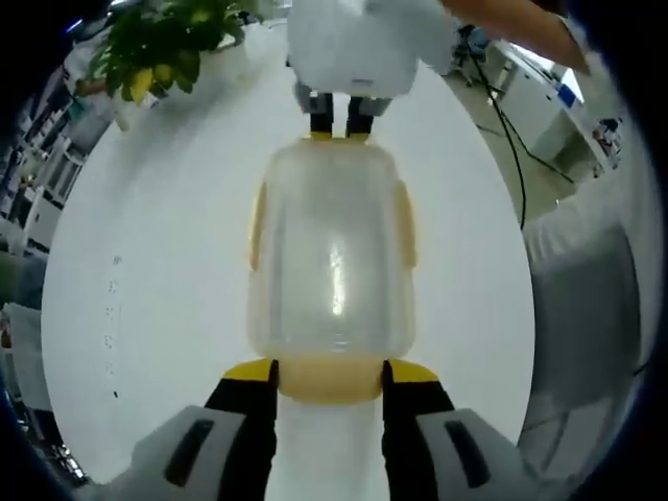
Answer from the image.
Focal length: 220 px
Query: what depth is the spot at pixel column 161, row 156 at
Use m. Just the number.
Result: 0.283
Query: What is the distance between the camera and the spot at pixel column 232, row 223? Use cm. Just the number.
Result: 23.3
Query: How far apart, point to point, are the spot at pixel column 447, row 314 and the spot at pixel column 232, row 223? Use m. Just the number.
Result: 0.255
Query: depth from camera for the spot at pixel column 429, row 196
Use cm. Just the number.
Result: 24.1
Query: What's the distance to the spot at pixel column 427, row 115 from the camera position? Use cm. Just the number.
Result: 29.5
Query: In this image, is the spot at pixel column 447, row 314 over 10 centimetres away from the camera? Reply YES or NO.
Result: YES
